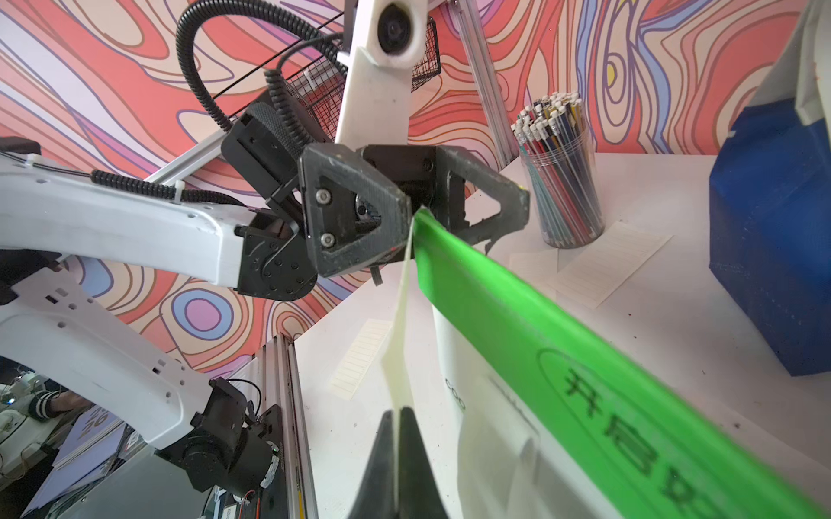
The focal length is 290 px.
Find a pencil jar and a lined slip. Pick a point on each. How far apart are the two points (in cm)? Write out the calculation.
Pencil jar: at (555, 139), depth: about 35.5 cm
Lined slip: at (610, 260), depth: about 38.7 cm
Difference across the image: about 16.6 cm
Depth difference = 38.7 - 35.5 = 3.2 cm
Straight-line distance = sqrt(difference across the image^2 + depth difference^2) = sqrt(16.6^2 + 3.2^2) = 16.9 cm
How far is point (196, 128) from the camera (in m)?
0.524
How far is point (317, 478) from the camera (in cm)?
37.1
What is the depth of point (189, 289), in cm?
58.5
